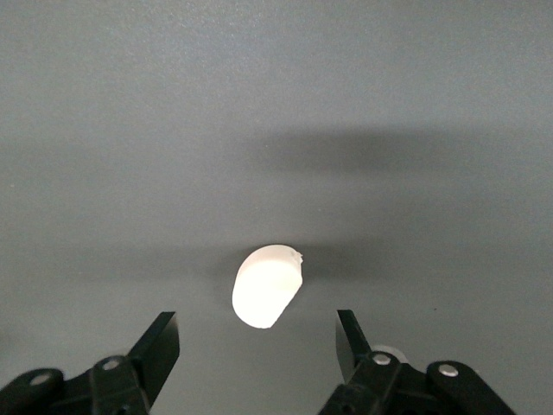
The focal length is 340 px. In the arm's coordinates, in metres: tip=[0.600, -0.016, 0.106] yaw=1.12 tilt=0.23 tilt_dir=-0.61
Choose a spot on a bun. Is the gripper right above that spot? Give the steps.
Bun: at (268, 285)
Going straight down, the gripper lands at: (270, 253)
Offset right in the image ≈ -0.002 m
Offset up in the image ≈ -0.020 m
Image right, in the arm's axes = (cos(yaw), sin(yaw)) = (cos(1.12), sin(1.12)) = (0.436, 0.900)
Image up, in the arm's axes = (-sin(yaw), cos(yaw)) = (-0.900, 0.436)
Move = offset right × image right + offset up × image up = -0.002 × (0.436, 0.900) + (-0.020) × (-0.900, 0.436) = (0.017, -0.011) m
Goal = tip + move = (0.600, -0.016) + (0.017, -0.011) = (0.617, -0.027) m
Distance to move = √(0.017² + (-0.011)²) = 0.02025 m
Lined up (within 0.02 m)? 0.02025 ≥ 0.02, so no
